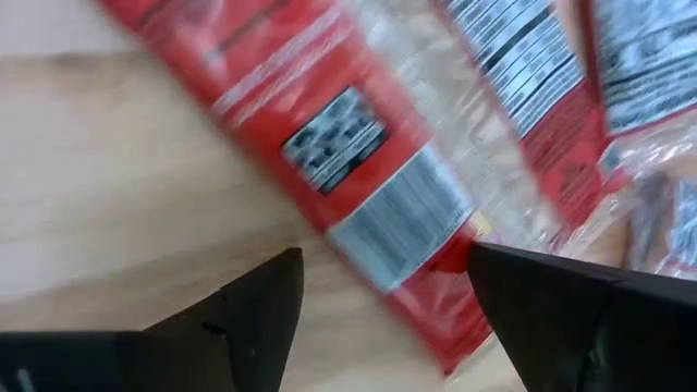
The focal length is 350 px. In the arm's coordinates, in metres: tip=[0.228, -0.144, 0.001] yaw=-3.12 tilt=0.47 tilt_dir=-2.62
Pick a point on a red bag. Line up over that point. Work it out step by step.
Red bag: pixel (359, 185)
Going straight down, the gripper lands at: (384, 261)
Gap right in the image ≈ -0.011 m
Gap up in the image ≈ 0.025 m
Image right, in the arm's axes = (cos(yaw), sin(yaw)) = (cos(-3.12), sin(-3.12)) = (-1.000, -0.022)
Image up, in the arm's axes = (-sin(yaw), cos(yaw)) = (0.022, -1.000)
Move = gap right × image right + gap up × image up = -0.011 × (-1.000, -0.022) + 0.025 × (0.022, -1.000) = (0.012, -0.025) m
Target = tip + move = (0.228, -0.144) + (0.012, -0.025) = (0.240, -0.169) m
Distance to move = √(0.012² + (-0.025)²) = 0.028 m
Lined up to begin with (within 0.02 m)? 0.028 ≥ 0.02, so no
